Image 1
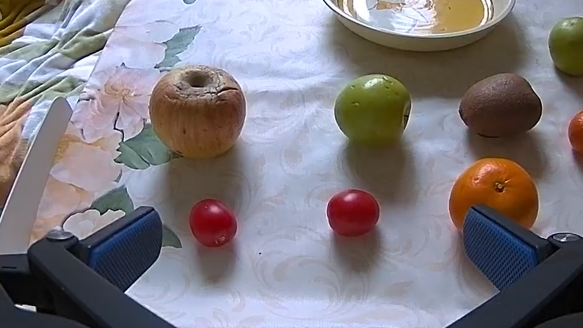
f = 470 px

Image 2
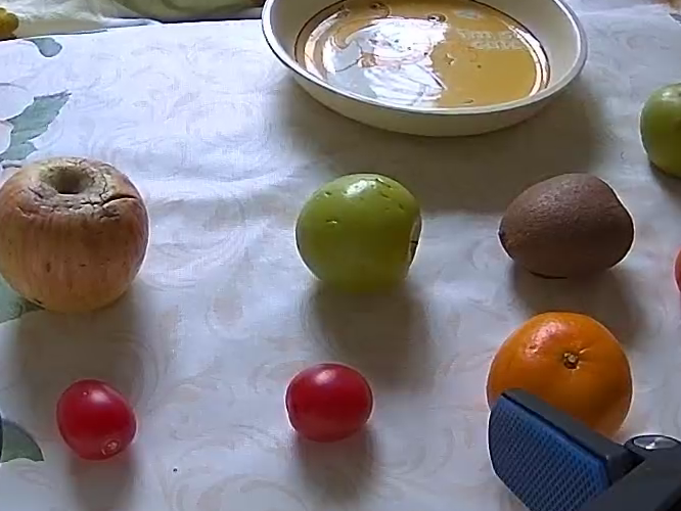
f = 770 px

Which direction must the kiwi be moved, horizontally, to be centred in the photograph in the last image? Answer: Left
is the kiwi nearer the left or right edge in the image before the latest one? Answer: Right
